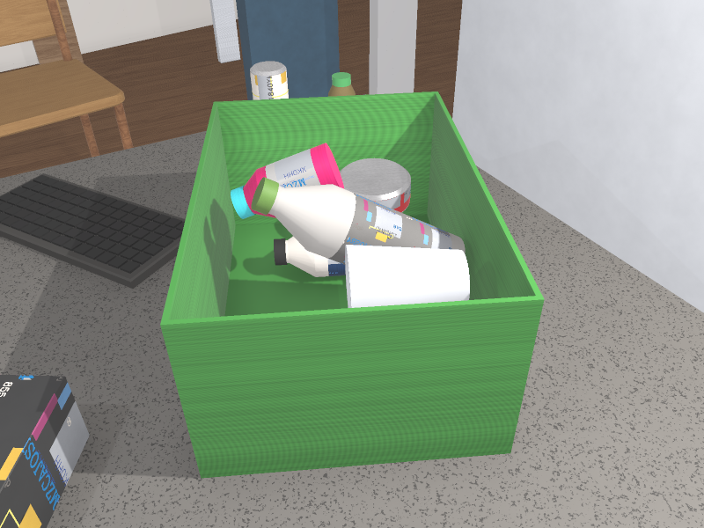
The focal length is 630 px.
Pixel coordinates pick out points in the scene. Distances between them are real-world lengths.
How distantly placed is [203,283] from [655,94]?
2.297 ft

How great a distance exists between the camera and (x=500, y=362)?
46.6 centimetres

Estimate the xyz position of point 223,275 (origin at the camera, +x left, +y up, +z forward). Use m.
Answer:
(0.140, -0.013, 0.688)

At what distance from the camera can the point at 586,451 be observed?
534 millimetres

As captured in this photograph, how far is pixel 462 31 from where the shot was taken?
3.993 ft

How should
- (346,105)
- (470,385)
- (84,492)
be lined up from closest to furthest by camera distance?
(470,385) < (84,492) < (346,105)

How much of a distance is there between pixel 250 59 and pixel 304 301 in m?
1.65

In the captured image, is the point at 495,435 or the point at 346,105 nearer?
the point at 495,435

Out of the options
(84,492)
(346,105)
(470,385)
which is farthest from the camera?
(346,105)

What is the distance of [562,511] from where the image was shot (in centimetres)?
49.0

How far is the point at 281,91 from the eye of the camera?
92.1 centimetres

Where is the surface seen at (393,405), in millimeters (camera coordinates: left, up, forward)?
(-32, -109, 484)

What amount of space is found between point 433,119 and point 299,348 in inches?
16.14

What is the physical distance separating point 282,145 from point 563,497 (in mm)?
486

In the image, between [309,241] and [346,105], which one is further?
[346,105]

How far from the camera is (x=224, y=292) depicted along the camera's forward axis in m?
0.69

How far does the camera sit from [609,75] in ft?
3.12

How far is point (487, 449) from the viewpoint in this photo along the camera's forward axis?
0.53m

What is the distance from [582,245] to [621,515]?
37.0 centimetres

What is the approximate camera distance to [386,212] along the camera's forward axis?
0.56 m

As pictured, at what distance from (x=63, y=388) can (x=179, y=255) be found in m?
0.15

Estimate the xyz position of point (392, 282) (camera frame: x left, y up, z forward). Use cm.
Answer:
(-3.1, -1.4, 49.0)

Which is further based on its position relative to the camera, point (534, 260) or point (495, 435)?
point (534, 260)
